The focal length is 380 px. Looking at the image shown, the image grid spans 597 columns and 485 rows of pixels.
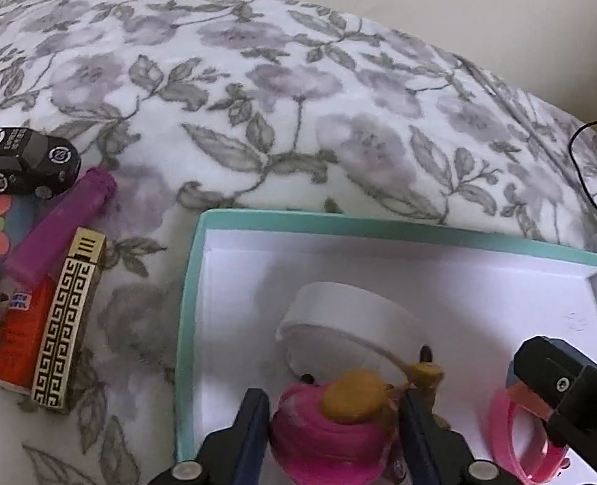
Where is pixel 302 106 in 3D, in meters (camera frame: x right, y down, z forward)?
(0.001, -0.095, 0.254)

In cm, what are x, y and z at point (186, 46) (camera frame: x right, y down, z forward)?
(-9.1, -16.1, 27.2)

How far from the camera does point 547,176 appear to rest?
0.291 metres

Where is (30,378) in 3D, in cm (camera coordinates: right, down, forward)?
(-11.5, 5.1, 12.4)

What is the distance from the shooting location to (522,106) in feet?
1.161

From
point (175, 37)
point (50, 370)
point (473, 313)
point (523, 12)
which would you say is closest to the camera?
point (50, 370)

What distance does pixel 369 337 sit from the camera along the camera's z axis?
128 millimetres

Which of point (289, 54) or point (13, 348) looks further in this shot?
point (289, 54)

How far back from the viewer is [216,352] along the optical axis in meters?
0.158

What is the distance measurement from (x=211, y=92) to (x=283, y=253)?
0.440 feet

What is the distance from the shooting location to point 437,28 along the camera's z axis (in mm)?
357

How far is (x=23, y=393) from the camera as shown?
0.427 ft

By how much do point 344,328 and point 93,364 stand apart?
0.112 metres

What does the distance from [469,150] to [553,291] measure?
126 millimetres

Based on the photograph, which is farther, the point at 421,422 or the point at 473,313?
the point at 473,313

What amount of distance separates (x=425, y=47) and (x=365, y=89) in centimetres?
14.2

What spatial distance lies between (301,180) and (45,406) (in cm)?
17.5

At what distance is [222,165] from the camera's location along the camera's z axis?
21.3 cm

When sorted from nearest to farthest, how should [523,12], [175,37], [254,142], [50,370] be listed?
[50,370] → [254,142] → [175,37] → [523,12]

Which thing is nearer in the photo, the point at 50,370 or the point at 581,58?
the point at 50,370

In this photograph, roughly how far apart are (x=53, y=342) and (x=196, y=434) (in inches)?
2.79

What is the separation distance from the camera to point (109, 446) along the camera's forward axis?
130 mm

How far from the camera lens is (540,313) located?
20.8 cm
